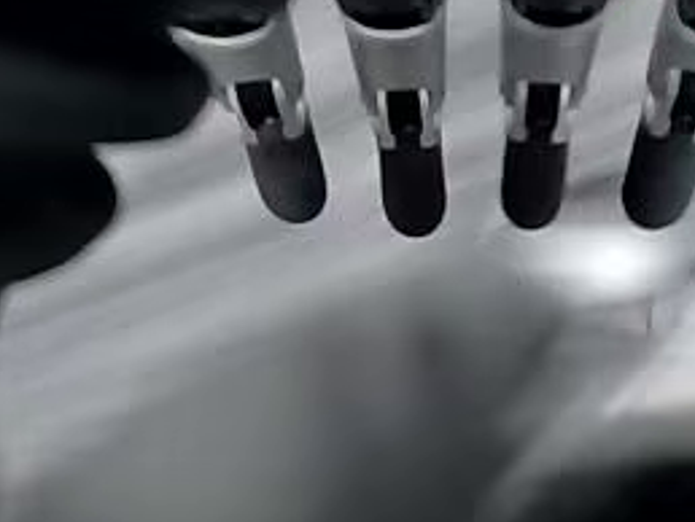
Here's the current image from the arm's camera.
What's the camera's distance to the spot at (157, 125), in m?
approximately 0.112 meters
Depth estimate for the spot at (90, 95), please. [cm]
approximately 10.2 centimeters
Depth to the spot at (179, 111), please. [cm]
approximately 11.3 centimeters
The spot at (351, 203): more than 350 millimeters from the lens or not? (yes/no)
yes
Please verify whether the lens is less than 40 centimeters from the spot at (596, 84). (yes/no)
no
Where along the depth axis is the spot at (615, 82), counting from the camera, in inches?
approximately 22.4 inches
